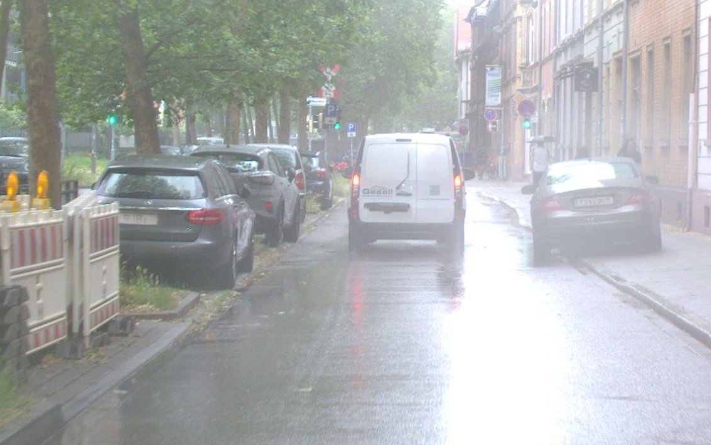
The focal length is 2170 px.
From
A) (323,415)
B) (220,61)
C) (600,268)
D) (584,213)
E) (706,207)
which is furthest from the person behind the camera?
(706,207)

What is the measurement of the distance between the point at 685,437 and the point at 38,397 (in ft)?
11.7

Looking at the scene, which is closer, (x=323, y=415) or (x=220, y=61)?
(x=323, y=415)

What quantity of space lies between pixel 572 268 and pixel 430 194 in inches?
171

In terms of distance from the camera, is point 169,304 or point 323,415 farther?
point 169,304

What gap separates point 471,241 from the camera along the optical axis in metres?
31.8

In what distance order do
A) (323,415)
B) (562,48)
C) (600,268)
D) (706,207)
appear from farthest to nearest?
(562,48) → (706,207) → (600,268) → (323,415)

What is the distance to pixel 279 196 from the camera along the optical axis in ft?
107

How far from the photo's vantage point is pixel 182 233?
23441 mm

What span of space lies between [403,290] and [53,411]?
777 inches

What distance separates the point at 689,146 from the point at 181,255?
18.7 metres

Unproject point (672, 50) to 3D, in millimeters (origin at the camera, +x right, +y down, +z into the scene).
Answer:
(6475, -3489, 44087)

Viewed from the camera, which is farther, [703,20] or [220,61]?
[703,20]

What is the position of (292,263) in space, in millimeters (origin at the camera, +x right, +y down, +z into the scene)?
(-822, 527, 28622)

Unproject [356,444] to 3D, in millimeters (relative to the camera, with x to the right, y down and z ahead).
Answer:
(6, 1186, 11669)

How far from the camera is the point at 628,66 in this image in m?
53.4

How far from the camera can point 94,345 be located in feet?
53.8

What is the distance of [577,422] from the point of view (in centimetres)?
1239

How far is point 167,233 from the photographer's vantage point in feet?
76.9

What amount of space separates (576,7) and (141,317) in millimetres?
54166

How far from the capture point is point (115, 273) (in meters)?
17.8

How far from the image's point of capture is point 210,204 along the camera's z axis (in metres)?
23.5

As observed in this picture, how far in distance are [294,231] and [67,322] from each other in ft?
54.8
